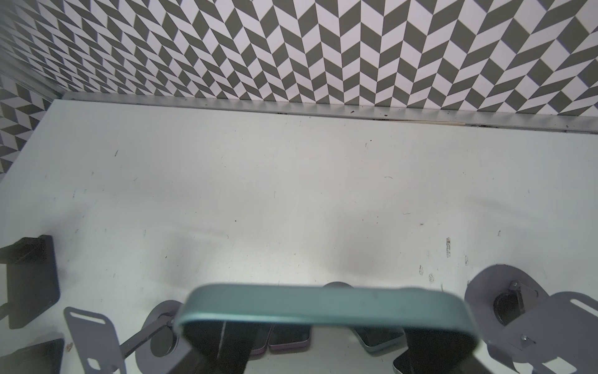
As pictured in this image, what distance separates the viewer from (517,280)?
226 millimetres

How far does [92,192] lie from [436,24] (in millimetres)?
551

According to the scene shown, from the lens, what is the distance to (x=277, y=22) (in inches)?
9.67

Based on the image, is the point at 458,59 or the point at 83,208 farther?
the point at 83,208

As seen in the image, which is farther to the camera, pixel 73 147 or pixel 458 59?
pixel 73 147

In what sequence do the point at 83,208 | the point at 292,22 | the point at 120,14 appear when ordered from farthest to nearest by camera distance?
the point at 83,208
the point at 120,14
the point at 292,22

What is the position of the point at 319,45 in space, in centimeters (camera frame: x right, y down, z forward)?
(0.2, -17.4, 25.9)

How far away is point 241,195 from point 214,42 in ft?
0.652

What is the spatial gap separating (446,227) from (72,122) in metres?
0.697

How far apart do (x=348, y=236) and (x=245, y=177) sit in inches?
6.94

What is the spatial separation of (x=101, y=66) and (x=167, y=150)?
7.47 inches

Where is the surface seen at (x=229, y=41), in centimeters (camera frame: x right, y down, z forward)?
(-11.9, -19.2, 27.8)

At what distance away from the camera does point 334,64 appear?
0.277 metres

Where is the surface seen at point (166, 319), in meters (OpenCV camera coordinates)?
(-0.192, 0.147, 0.263)

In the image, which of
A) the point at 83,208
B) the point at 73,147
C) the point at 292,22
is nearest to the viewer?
the point at 292,22

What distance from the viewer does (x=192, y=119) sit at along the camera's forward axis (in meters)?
0.376

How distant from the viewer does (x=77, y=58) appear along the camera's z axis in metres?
0.366

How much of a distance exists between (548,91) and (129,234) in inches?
23.40

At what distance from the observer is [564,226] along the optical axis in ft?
0.773

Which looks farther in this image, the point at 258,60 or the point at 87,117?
the point at 87,117

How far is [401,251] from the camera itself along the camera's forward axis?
0.253 metres

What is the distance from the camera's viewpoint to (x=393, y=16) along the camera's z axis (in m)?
0.219

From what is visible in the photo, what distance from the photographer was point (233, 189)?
0.318m
